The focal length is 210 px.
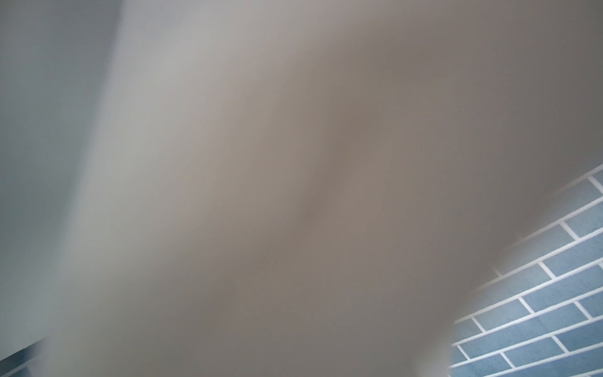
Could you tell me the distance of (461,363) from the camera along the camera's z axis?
503 mm

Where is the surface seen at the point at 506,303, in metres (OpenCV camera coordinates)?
(0.445, 0.222, 0.464)

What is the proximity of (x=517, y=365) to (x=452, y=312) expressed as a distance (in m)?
0.60

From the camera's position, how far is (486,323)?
0.48 metres

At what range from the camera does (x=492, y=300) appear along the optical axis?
0.46 metres

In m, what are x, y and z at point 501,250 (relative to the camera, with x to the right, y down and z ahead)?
(0.118, 0.031, 0.127)

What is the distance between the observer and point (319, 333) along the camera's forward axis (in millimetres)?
143

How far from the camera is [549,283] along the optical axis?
43.3cm

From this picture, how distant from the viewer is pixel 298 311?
0.10 m

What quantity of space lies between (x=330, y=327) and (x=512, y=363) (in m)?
0.66

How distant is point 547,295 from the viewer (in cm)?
44.0

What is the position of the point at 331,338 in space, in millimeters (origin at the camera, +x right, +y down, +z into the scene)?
(17, 86, 137)

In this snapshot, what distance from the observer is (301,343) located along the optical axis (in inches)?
5.49

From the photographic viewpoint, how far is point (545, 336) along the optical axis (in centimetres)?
44.8
